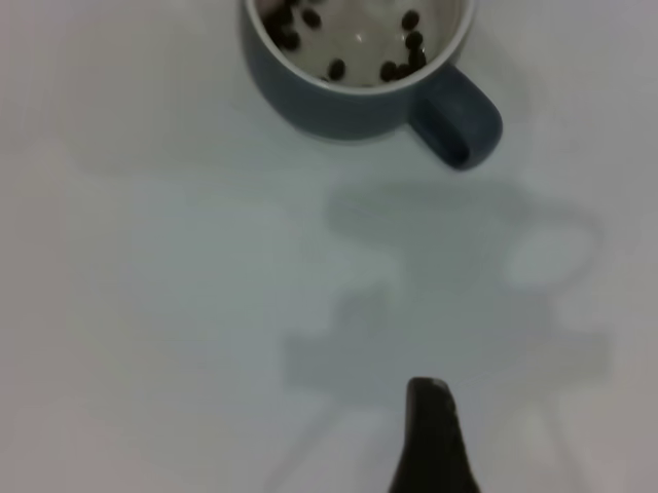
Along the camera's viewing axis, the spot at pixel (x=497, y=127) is 265 millimeters out.
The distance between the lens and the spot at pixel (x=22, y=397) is 298 millimeters.
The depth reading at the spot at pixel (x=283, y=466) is 304 millimeters.
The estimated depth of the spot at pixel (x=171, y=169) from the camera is 301 millimeters.
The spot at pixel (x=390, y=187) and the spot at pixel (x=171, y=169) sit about 106 millimeters from each other.
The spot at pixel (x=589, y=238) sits 308 millimeters from the camera.
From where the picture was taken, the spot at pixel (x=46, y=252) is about 298 millimeters away.
